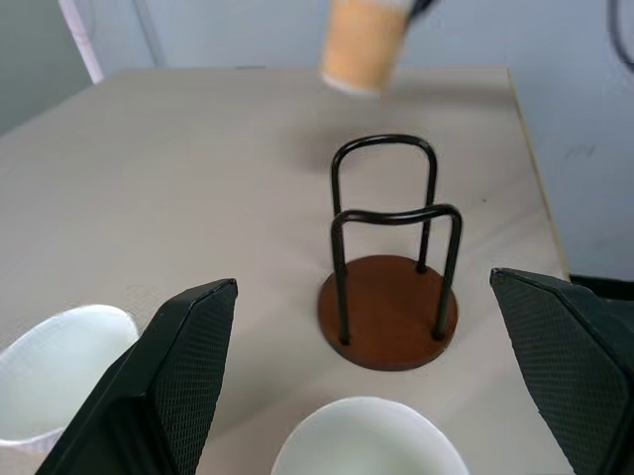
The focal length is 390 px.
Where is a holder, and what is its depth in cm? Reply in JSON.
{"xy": [386, 307], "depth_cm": 26.4}
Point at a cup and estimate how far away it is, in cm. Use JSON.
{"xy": [53, 365], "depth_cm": 19.8}
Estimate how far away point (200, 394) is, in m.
0.076
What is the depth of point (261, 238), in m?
0.342
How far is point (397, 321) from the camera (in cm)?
25.6
